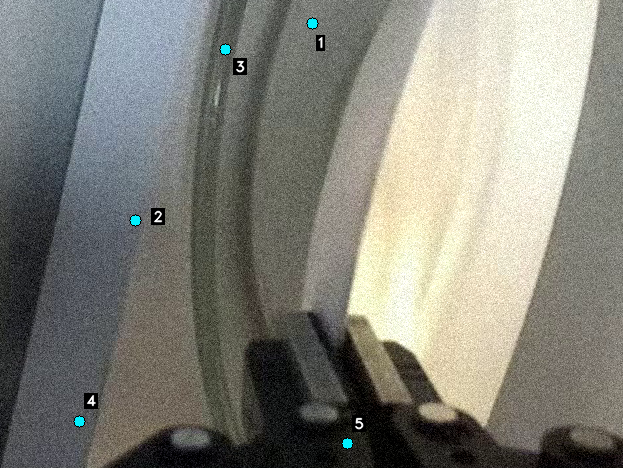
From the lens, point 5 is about 0.122 metres away.
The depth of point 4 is 0.229 metres.
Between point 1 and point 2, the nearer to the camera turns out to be point 2.
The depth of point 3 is 0.247 metres.
